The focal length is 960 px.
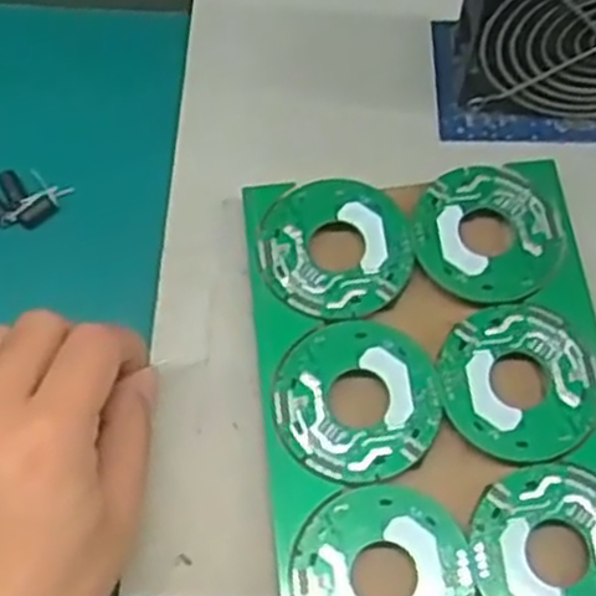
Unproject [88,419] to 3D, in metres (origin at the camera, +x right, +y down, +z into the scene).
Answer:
(-0.073, 0.042, 0.345)

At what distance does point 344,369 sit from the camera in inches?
16.10

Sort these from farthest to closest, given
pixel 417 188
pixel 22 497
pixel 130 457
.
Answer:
pixel 417 188 → pixel 130 457 → pixel 22 497

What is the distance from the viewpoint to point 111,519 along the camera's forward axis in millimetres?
351

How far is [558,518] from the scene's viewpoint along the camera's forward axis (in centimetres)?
38.2

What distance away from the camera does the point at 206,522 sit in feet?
1.30

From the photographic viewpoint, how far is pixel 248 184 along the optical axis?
1.499 feet

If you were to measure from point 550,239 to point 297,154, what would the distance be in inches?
5.02

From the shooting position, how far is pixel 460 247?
1.400 ft

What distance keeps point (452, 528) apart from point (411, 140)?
0.19 m

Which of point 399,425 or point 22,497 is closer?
point 22,497

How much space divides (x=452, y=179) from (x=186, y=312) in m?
0.14

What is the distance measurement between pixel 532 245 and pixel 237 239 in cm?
13.5

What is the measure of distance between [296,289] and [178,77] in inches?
5.21

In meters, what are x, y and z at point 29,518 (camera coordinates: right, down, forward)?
(-0.089, 0.073, 0.327)

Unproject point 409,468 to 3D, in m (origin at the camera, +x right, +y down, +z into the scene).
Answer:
(0.046, 0.070, 0.396)

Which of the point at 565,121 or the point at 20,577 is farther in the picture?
the point at 565,121

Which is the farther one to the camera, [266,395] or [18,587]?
[266,395]

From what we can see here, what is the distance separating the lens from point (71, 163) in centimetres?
46.6

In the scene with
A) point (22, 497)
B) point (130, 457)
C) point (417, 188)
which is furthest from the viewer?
point (417, 188)

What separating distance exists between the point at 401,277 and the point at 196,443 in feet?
0.37

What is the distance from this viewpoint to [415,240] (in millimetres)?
430

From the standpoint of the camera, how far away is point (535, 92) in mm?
448
